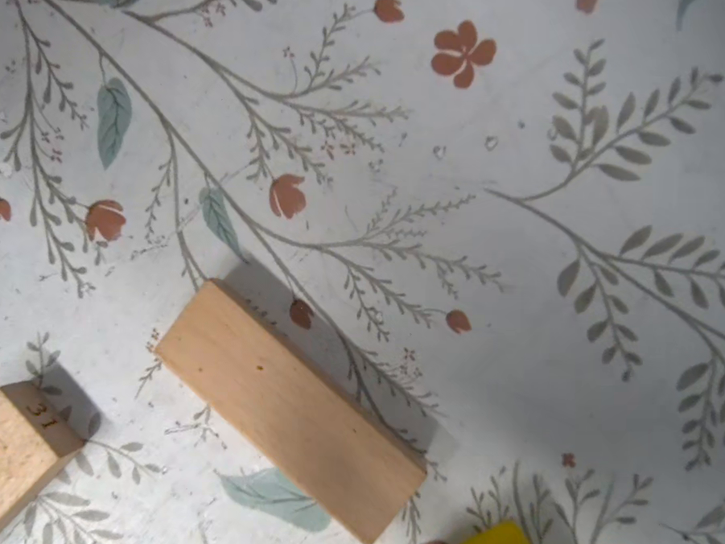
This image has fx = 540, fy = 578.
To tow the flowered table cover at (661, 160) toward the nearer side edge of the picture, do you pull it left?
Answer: No
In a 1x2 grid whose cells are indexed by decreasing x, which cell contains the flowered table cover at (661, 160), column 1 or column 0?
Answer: Column 0
